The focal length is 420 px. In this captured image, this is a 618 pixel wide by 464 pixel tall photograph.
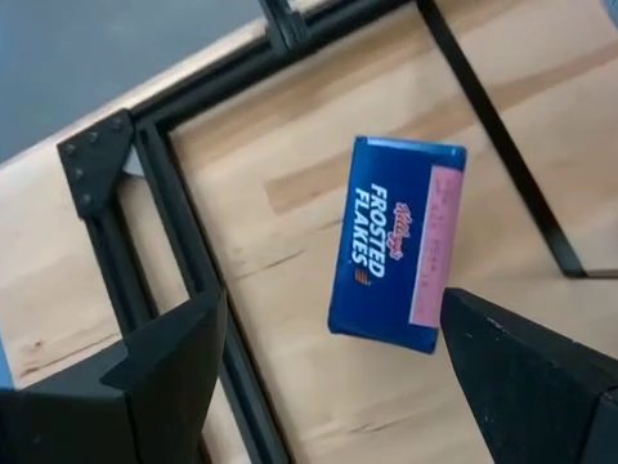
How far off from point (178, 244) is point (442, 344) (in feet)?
0.590

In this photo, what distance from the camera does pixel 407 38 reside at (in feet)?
0.915

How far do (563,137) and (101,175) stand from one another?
0.302 metres

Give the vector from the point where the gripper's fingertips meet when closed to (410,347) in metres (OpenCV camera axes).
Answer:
(0.027, 0.020, 0.034)

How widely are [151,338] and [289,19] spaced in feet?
0.860

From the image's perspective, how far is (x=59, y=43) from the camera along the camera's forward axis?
1.421 meters

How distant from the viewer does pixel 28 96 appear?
141.8 cm

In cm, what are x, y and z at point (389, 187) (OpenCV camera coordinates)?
(2.8, -1.5, 14.7)

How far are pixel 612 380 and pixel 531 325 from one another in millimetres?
22

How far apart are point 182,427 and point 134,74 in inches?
58.62

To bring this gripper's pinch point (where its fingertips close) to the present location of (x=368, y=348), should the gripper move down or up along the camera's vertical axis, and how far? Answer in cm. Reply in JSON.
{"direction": "down", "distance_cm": 5.4}

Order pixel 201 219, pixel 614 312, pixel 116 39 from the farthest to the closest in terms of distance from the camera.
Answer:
pixel 116 39, pixel 201 219, pixel 614 312

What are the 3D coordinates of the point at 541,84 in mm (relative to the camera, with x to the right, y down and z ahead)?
(144, -91, 260)

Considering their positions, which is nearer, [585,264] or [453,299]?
[453,299]

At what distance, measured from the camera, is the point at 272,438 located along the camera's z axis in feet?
0.851

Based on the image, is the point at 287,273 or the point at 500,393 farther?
the point at 287,273

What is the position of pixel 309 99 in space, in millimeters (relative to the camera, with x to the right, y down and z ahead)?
(0, -91, 287)

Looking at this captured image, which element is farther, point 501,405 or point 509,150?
point 509,150

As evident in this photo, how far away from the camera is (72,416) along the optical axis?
4.6cm

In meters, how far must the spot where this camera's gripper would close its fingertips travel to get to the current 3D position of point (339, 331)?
0.045

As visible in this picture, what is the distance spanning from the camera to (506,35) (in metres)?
0.267

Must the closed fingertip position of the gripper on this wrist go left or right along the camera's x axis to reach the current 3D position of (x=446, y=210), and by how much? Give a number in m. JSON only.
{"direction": "right", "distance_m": 0.039}

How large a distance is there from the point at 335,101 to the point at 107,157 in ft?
0.536

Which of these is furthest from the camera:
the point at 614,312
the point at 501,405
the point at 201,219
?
the point at 201,219

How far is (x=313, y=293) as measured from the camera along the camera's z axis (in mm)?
273

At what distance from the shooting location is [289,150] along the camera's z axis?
28.7 cm

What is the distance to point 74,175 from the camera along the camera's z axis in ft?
0.956
